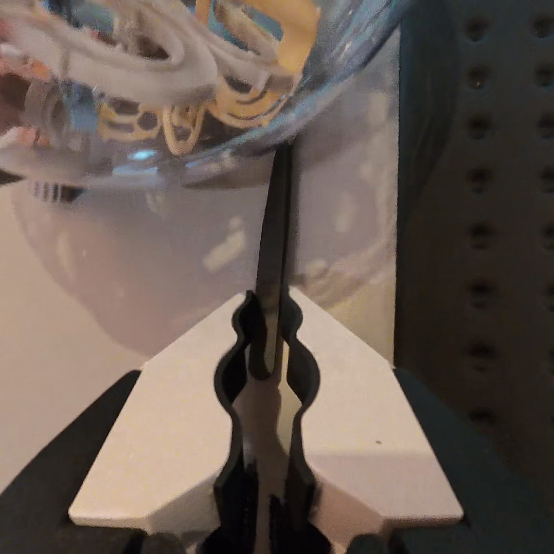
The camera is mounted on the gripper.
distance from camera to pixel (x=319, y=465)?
6.7 cm.
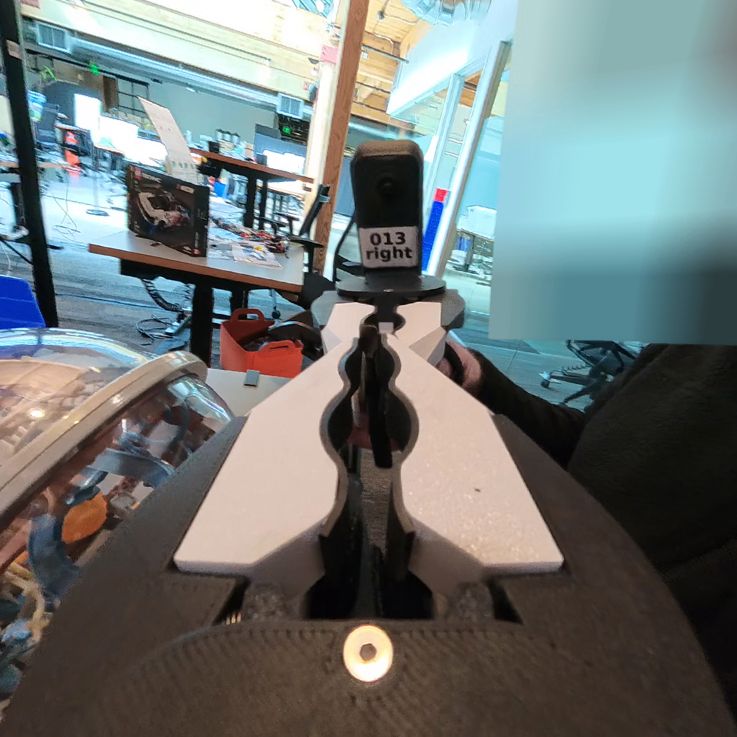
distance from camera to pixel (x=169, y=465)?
17.7 cm.
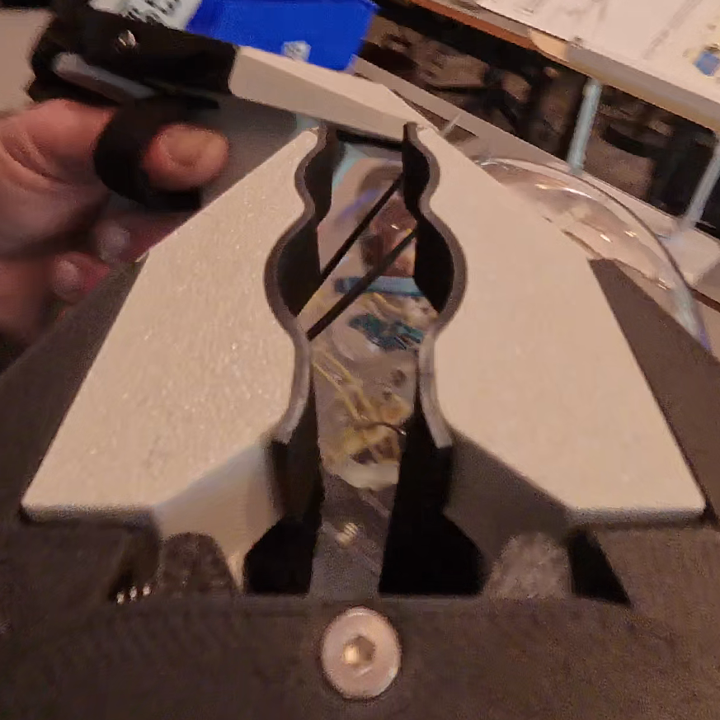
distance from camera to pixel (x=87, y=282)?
21.9 cm.
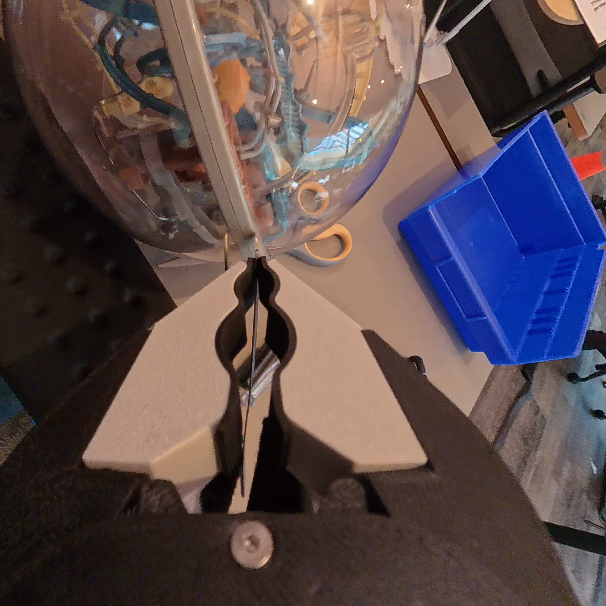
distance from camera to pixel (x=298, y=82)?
12.7 cm.
